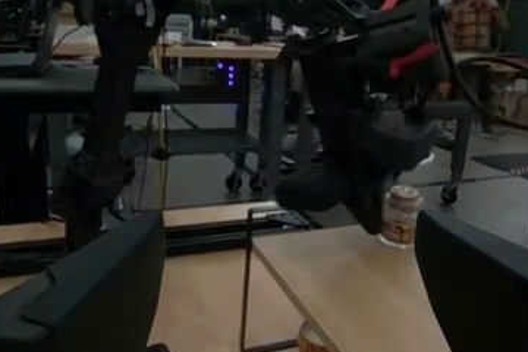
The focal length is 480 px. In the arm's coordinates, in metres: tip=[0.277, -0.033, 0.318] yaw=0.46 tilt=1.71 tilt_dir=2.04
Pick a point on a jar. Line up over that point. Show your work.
Jar: at (402, 214)
Spot straight below the gripper: below the image
Error right in the image ≈ 0.157 m
Error up in the image ≈ 0.371 m
Image right, in the arm's axes = (cos(yaw), sin(yaw)) = (cos(0.46), sin(0.46)) = (0.896, 0.444)
Image up, in the arm's axes = (-sin(yaw), cos(yaw)) = (-0.444, 0.896)
Move = error right × image right + error up × image up = 0.157 × (0.896, 0.444) + 0.371 × (-0.444, 0.896) = (-0.024, 0.402) m
New position = tip + move = (0.277, -0.033) + (-0.024, 0.402) = (0.253, 0.369) m
Length of the move = √((-0.024)² + 0.402²) = 0.403 m
Lined up before moving (within 0.02 m)? 0.403 ≥ 0.02, so no
